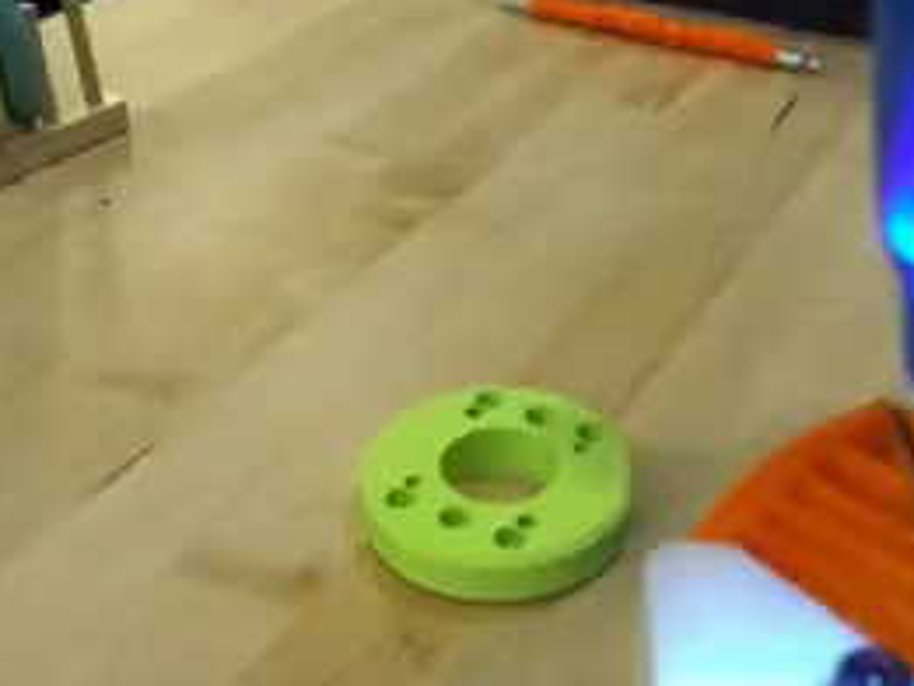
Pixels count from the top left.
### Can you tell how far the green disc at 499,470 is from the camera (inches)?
Approx. 16.8 in

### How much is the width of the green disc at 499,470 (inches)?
Approx. 3.3 in

